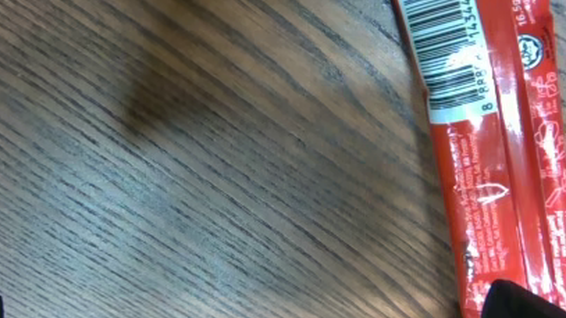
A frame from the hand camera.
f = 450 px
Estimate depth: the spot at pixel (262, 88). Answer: 0.118 m
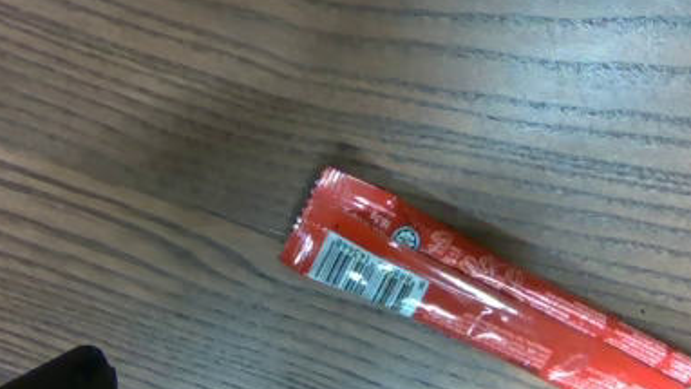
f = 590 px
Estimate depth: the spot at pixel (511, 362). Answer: 0.175 m
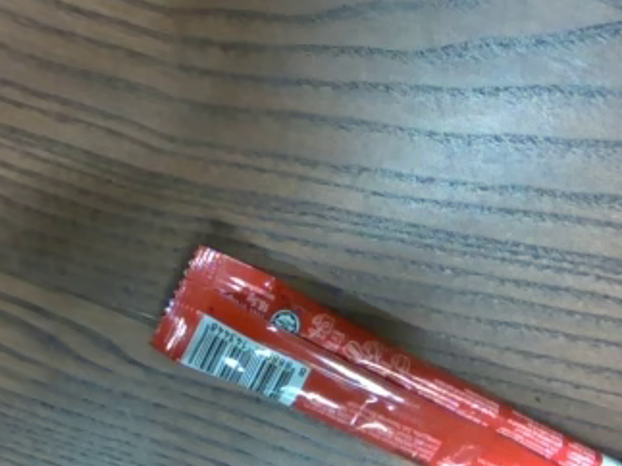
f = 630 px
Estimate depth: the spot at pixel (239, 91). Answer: 0.166 m
